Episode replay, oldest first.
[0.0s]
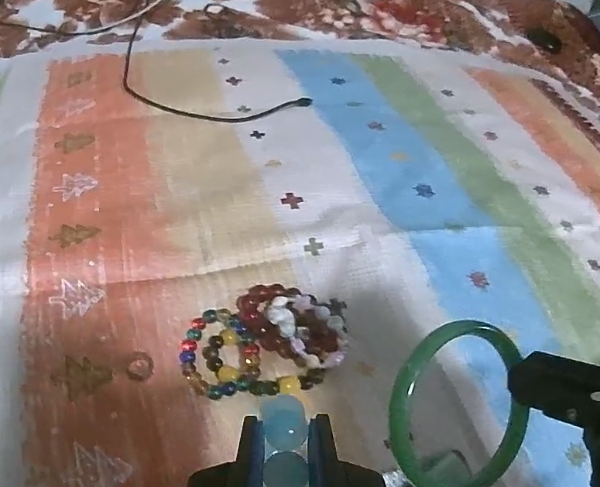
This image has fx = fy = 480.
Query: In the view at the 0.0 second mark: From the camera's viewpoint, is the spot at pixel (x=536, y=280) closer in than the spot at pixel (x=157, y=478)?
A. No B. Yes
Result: A.
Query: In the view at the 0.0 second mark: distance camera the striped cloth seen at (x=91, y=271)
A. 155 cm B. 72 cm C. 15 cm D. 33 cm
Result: D.
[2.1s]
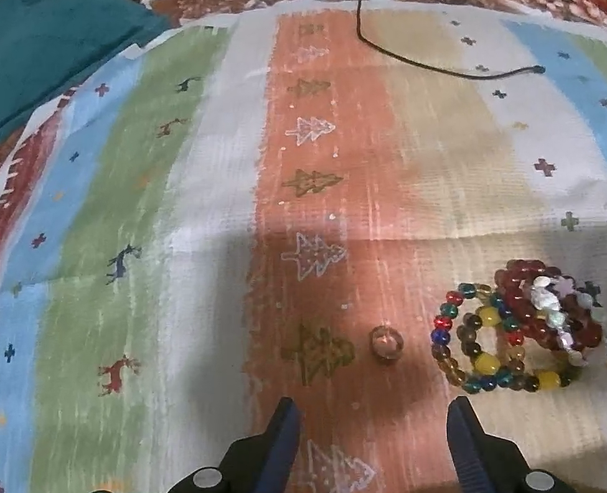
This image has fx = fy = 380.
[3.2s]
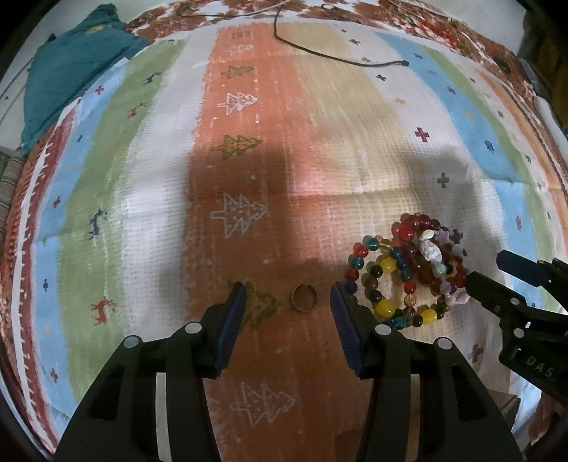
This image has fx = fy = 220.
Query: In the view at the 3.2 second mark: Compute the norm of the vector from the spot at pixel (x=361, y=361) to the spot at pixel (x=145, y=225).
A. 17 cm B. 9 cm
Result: A.
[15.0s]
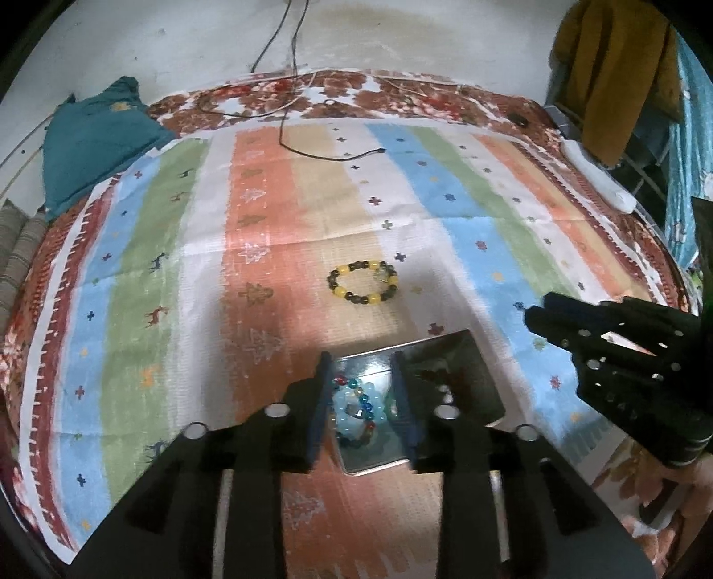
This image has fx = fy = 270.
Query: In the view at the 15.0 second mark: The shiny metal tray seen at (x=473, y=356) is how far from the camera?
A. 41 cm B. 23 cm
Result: B.
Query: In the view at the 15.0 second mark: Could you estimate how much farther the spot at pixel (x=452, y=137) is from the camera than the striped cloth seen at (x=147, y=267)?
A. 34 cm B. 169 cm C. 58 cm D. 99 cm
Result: A.
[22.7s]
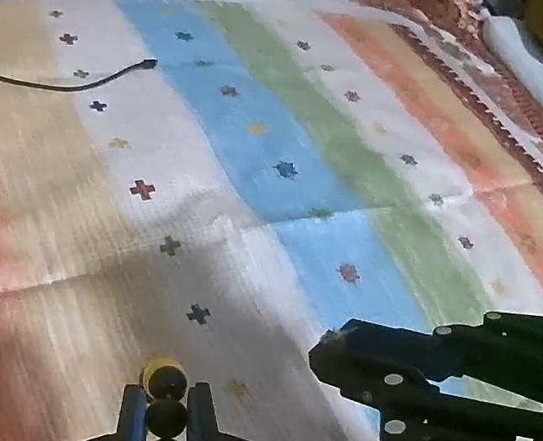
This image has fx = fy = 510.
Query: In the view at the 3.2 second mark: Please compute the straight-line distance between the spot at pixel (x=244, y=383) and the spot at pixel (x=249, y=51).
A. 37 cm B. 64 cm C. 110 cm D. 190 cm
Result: A.
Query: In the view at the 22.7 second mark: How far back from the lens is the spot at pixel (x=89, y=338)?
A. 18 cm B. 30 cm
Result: B.
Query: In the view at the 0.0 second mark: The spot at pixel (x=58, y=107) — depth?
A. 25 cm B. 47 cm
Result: B.
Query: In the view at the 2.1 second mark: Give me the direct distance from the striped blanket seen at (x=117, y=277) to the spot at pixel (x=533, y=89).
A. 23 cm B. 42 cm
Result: B.
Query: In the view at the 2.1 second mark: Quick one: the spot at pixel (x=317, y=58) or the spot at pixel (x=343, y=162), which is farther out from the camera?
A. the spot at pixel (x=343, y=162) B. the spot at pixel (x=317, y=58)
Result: B.
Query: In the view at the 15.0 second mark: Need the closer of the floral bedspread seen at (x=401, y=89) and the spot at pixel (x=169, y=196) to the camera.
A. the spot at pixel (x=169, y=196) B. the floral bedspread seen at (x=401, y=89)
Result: A.
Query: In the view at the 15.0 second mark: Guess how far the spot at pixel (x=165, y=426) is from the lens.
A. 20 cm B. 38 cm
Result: A.
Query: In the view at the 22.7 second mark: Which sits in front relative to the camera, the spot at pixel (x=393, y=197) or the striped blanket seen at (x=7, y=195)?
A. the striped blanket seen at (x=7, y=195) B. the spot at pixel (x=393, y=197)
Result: A.
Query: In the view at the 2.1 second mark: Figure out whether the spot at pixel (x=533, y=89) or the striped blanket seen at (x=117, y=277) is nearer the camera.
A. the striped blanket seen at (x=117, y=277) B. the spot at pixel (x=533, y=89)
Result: A.
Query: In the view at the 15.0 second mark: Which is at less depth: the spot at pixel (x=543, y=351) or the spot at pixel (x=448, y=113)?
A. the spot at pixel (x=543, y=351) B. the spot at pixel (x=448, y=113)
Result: A.
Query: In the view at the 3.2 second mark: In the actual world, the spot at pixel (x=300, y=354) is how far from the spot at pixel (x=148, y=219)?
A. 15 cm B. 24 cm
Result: A.
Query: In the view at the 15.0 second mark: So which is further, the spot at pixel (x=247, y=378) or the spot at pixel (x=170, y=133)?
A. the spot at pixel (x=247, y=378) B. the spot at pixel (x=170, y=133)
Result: B.
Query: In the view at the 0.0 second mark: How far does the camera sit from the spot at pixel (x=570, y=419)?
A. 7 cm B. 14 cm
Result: B.
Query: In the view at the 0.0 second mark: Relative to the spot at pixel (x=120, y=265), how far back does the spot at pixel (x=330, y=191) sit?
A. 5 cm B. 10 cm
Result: B.
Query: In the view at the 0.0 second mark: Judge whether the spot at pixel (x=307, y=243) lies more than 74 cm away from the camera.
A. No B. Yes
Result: A.
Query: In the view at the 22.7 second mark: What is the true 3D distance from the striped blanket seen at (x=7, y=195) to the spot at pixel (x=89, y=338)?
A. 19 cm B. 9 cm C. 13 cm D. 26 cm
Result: C.
